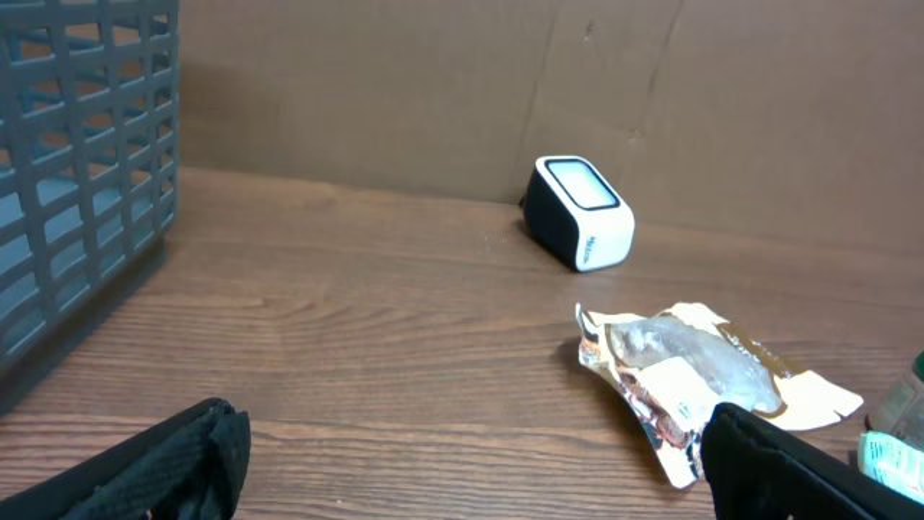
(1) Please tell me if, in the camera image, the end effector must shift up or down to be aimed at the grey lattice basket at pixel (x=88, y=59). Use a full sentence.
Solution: Going by the hand-eye camera, the hand must shift toward the grey lattice basket up.
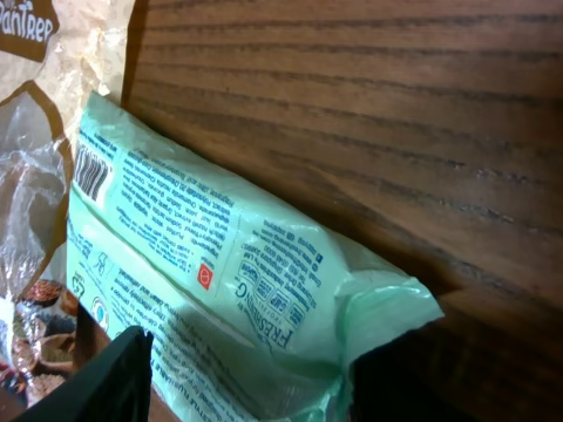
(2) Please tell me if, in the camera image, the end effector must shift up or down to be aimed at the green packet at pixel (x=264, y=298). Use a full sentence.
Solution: Going by the hand-eye camera, the hand must shift toward the green packet up.
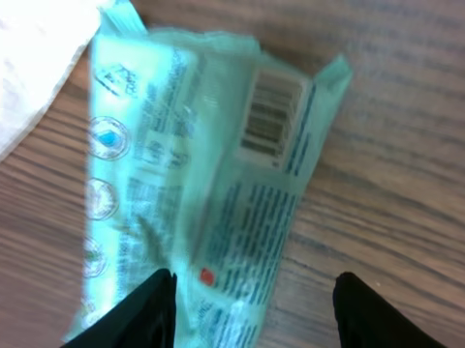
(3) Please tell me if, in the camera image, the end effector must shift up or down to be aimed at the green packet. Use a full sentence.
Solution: Going by the hand-eye camera, the hand must shift toward the green packet up.
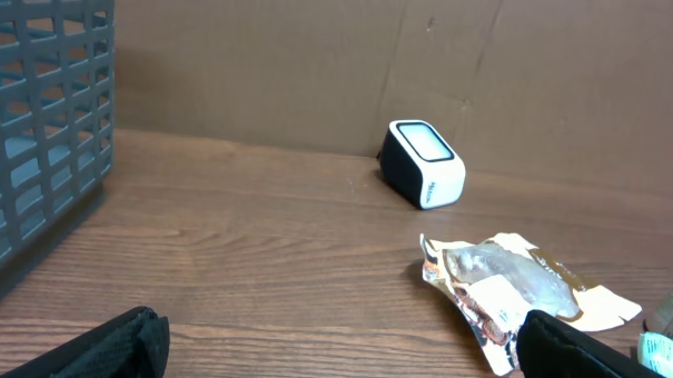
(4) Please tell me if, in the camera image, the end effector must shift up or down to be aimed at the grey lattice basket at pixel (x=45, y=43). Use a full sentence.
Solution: Going by the hand-eye camera, the hand must shift toward the grey lattice basket up.
